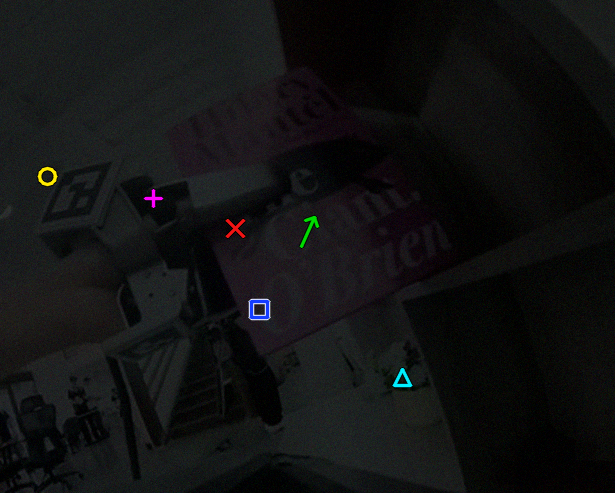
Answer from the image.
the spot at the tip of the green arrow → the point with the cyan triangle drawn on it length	16 in.
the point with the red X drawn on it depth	8 in.
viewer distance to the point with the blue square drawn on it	7 in.
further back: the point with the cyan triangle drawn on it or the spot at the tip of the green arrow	The point with the cyan triangle drawn on it.
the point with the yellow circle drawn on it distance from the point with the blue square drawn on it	92 in.
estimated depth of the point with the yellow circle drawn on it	59 in.
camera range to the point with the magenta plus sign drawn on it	7 in.
